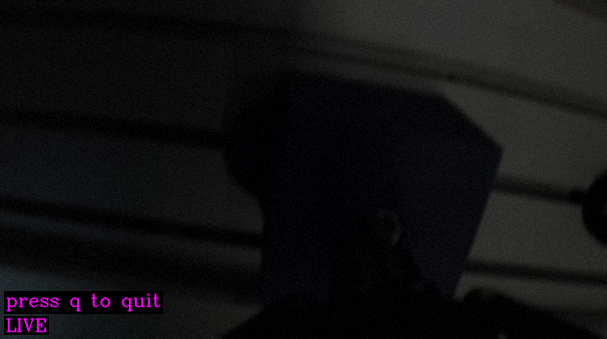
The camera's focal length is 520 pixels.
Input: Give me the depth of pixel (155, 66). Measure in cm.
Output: It's 22.4 cm away.
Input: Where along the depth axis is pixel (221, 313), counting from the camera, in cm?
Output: Somewhere near 26.1 cm.
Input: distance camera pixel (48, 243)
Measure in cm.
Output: Looks like 25.7 cm.
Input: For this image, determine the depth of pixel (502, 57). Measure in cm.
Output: Approximately 22.8 cm.
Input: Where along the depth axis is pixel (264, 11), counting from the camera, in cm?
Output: That's 21.7 cm.
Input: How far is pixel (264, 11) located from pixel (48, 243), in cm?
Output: That's roughly 16.6 cm.
